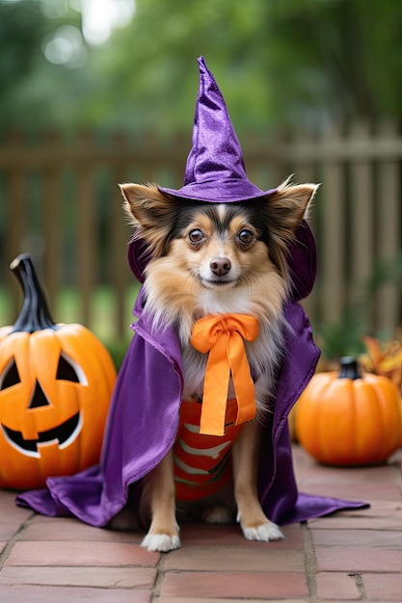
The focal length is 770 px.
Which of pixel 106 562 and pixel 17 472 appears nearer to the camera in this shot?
pixel 106 562

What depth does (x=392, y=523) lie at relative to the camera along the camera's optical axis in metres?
3.01

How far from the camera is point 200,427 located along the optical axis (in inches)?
111

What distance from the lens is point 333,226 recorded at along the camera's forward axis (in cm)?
690

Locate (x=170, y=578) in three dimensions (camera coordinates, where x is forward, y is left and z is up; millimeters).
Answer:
(2479, 99, -890)

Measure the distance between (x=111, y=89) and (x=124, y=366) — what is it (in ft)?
51.0

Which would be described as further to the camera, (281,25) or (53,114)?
(53,114)

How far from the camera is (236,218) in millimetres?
2756

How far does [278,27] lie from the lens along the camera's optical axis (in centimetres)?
1118

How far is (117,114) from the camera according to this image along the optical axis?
2170 centimetres

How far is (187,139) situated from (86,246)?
4.38 feet

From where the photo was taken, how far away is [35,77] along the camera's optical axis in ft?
72.0

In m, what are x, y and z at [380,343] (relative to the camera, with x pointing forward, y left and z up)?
(5.64, -1.31, -0.31)

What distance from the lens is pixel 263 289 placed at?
2871 mm

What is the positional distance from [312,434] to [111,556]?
1500 mm

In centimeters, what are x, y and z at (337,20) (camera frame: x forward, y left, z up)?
(1055, -187, 384)

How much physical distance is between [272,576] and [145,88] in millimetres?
13551

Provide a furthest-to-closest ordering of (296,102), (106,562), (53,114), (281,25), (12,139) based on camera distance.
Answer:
(53,114) → (296,102) → (281,25) → (12,139) → (106,562)

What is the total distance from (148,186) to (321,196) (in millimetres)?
6286

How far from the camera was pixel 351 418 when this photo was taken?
3.78 m

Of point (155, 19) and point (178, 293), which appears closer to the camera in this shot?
point (178, 293)

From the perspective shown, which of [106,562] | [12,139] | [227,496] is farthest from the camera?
[12,139]

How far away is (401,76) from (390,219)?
9.97 ft
